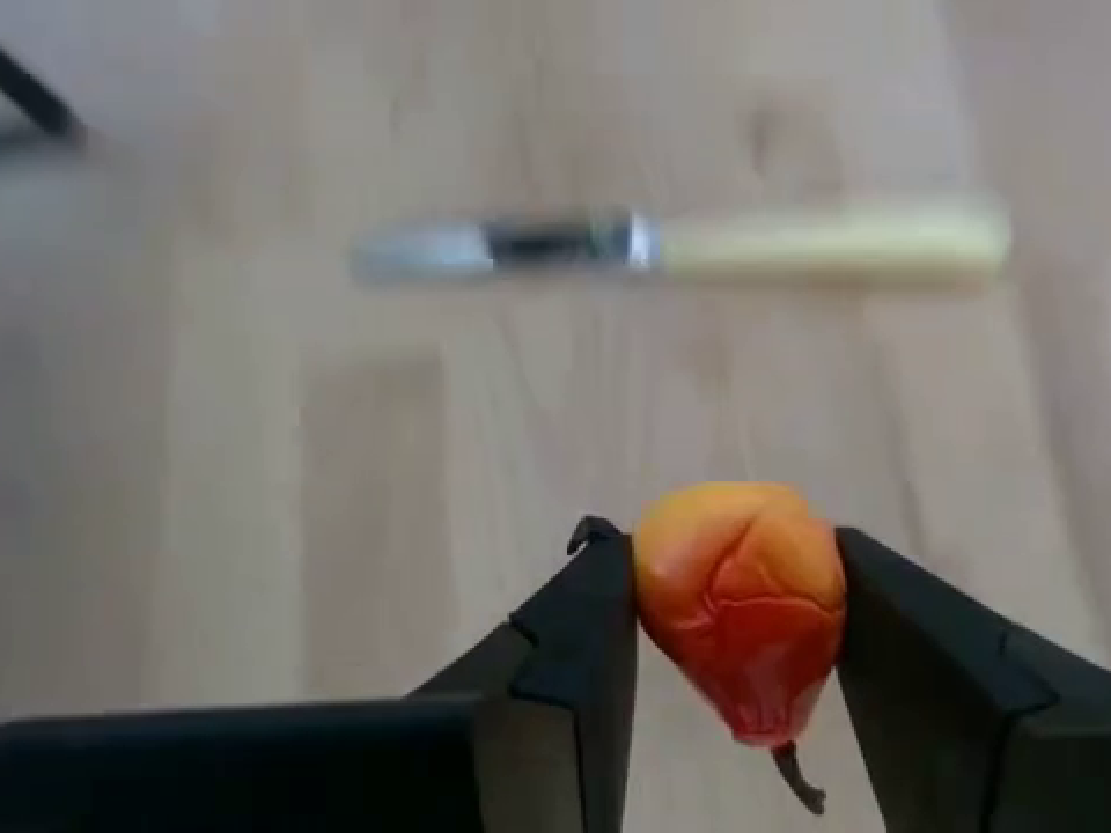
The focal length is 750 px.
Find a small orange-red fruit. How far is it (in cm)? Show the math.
Position in the image: (734, 595)
Edges: (739, 482), (739, 739)
Size in pixels = 739 - 482 = 257 px
Real size ≈ 3.2 cm
Distance = focal length · real size / size in pixels = 750 · 3.2 / 257 = 9.3 cm
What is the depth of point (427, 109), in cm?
27.1
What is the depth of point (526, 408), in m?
0.240
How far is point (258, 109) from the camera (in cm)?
27.6
